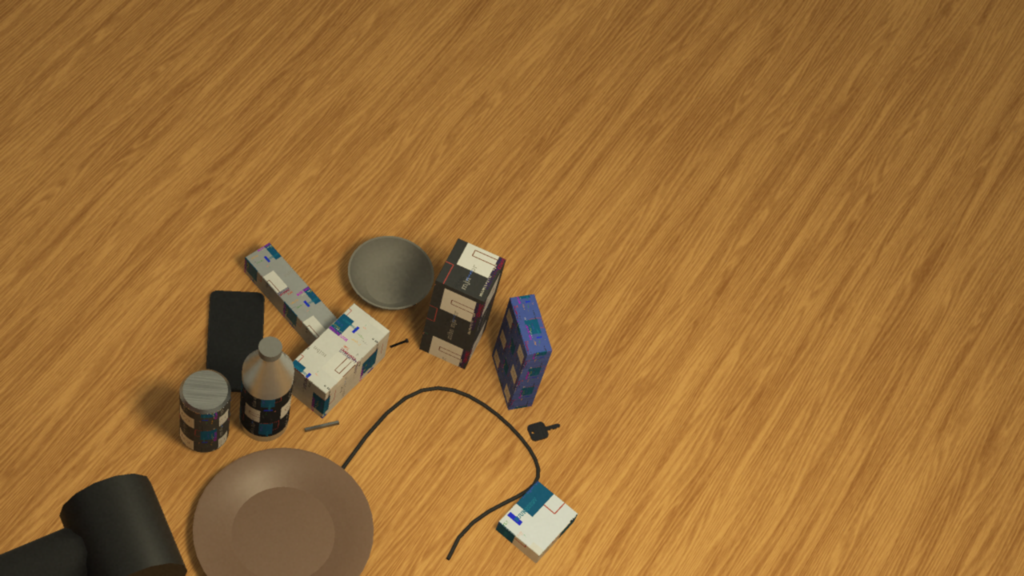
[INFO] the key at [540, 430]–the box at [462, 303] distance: 0.8 ft
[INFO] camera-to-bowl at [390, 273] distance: 8.2 ft
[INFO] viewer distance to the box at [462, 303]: 7.6 ft
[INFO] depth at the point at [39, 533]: 7.3 ft
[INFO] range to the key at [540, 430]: 7.9 ft
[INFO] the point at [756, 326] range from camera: 8.4 ft
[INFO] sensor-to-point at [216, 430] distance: 7.4 ft
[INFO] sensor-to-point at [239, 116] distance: 8.6 ft
